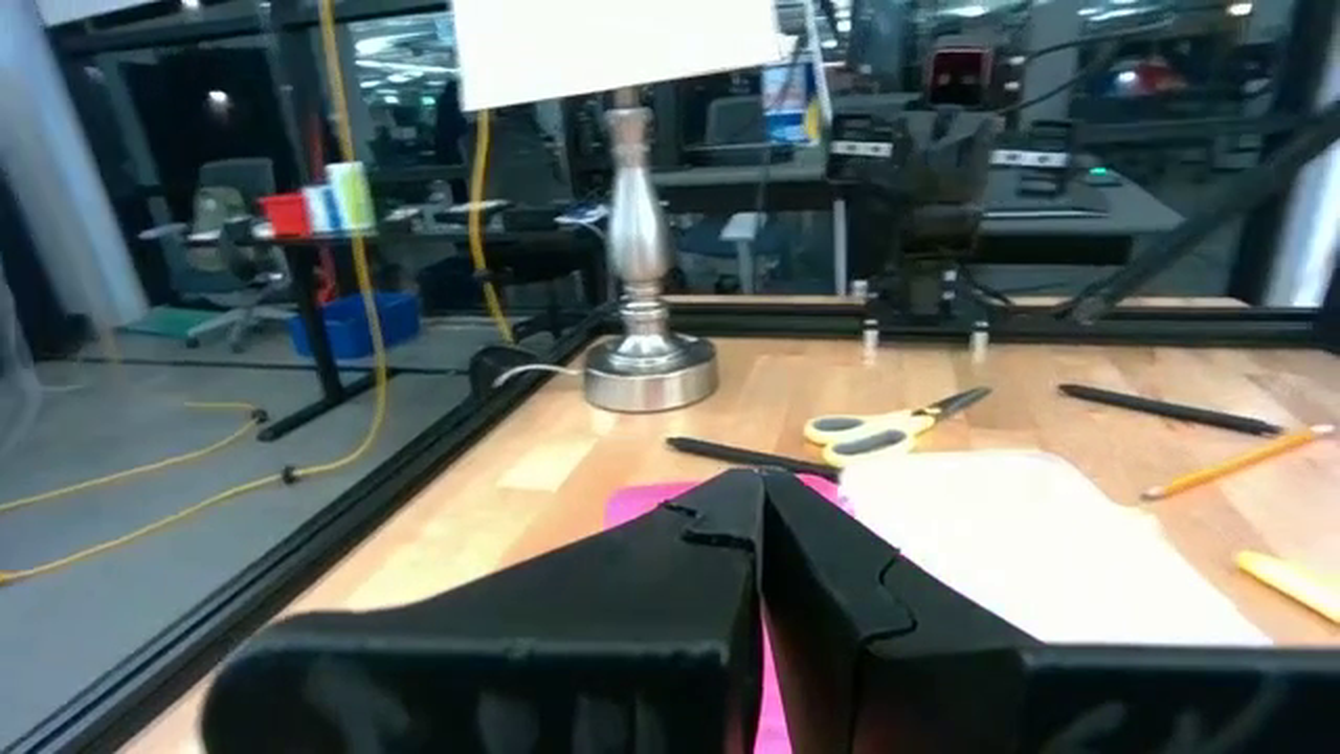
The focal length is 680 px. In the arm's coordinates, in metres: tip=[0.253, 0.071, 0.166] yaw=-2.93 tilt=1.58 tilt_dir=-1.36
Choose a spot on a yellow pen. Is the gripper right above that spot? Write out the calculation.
Yellow pen: at (1286, 577)
Going straight down, the gripper lands: below the picture
Gap right in the picture ≈ 0.293 m
Gap up in the picture ≈ 0.191 m
Picture right, in the arm's axes = (cos(yaw), sin(yaw)) = (cos(-2.93), sin(-2.93)) = (-0.978, -0.210)
Picture up, in the arm's axes = (-sin(yaw), cos(yaw)) = (0.210, -0.978)
Move = gap right × picture right + gap up × picture up = 0.293 × (-0.978, -0.210) + 0.191 × (0.210, -0.978) = (-0.246, -0.248) m
Goal = tip + move = (0.253, 0.071) + (-0.246, -0.248) = (0.007, -0.177) m
Distance to move = √((-0.246)² + (-0.248)²) = 0.349 m
Lined up (within 0.02 m)? 0.349 ≥ 0.02, so no
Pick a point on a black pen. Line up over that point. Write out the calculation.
Black pen: at (691, 447)
Going straight down, the gripper lands: below the picture
Gap right in the picture ≈ -0.004 m
Gap up in the picture ≈ 0.381 m
Picture right, in the arm's axes = (cos(yaw), sin(yaw)) = (cos(-2.93), sin(-2.93)) = (-0.978, -0.210)
Picture up, in the arm's axes = (-sin(yaw), cos(yaw)) = (0.210, -0.978)
Move = gap right × picture right + gap up × picture up = -0.004 × (-0.978, -0.210) + 0.381 × (0.210, -0.978) = (0.084, -0.372) m
Goal = tip + move = (0.253, 0.071) + (0.084, -0.372) = (0.337, -0.301) m
Distance to move = √(0.084² + (-0.372)²) = 0.381 m
Lined up before the move (within 0.02 m)? 0.381 ≥ 0.02, so no
